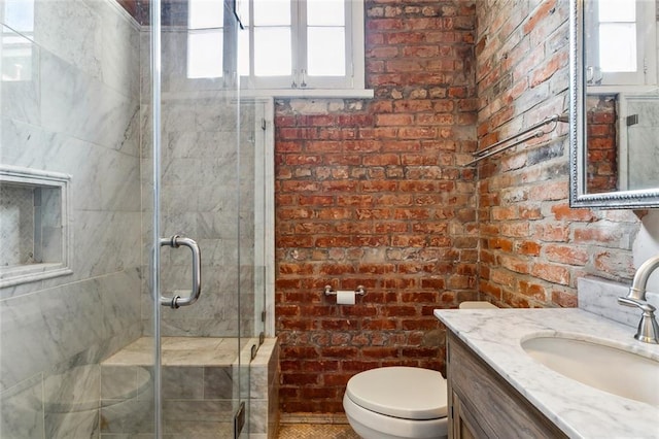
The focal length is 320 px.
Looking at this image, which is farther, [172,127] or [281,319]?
[281,319]

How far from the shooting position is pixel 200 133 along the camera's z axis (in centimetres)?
150

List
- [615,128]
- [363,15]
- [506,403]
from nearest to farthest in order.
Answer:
[506,403] → [615,128] → [363,15]

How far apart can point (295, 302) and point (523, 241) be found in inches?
48.7

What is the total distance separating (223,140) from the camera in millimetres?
1601

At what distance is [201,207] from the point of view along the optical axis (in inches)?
59.0

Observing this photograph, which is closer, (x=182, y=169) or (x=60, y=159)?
(x=60, y=159)

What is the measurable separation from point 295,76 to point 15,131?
1314mm

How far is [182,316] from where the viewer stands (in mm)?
1375

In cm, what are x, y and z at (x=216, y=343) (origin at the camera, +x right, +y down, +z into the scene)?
(-53, 59, 152)

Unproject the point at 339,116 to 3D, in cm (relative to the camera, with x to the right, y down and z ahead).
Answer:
(6, -61, 190)

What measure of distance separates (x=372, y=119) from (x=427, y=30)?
24.0 inches

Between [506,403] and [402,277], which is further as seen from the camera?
[402,277]

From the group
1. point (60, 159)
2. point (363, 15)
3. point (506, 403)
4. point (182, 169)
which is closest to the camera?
point (506, 403)

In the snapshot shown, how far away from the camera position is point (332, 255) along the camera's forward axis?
190 centimetres

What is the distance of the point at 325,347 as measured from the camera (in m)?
1.89

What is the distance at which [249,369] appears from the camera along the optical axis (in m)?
1.56

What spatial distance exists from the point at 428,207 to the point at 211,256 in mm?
1230

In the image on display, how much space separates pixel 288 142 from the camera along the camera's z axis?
1.90 metres

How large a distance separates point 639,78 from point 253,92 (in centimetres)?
167

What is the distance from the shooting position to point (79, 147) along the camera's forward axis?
4.15ft

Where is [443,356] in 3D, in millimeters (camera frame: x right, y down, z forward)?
(666, 799, 1875)

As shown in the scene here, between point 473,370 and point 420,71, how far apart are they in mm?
1655
